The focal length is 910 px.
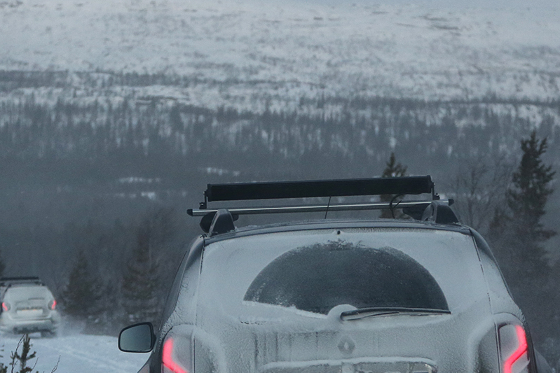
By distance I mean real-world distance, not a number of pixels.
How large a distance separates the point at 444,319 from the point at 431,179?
164 cm

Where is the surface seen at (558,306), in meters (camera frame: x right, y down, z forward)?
(14.58, 6.37, 48.33)

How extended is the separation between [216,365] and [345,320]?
0.58 meters

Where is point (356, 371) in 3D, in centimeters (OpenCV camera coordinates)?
(32, 77, 373)

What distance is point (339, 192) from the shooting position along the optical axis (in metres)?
5.44

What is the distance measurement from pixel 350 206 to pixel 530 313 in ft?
149

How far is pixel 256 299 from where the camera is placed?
159 inches

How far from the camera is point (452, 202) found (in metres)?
4.78

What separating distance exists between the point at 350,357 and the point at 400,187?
6.28 ft

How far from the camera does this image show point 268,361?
12.4 feet

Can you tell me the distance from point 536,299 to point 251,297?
47.6 metres

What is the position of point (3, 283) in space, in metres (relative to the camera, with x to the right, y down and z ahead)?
(-9.90, 3.48, 32.19)

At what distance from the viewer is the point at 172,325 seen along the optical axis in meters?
3.94

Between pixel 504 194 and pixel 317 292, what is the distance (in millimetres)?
40458

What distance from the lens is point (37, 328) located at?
101 ft

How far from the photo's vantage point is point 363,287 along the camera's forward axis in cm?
423

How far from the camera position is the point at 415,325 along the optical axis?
3851mm

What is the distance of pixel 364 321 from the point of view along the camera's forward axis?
3.84 metres
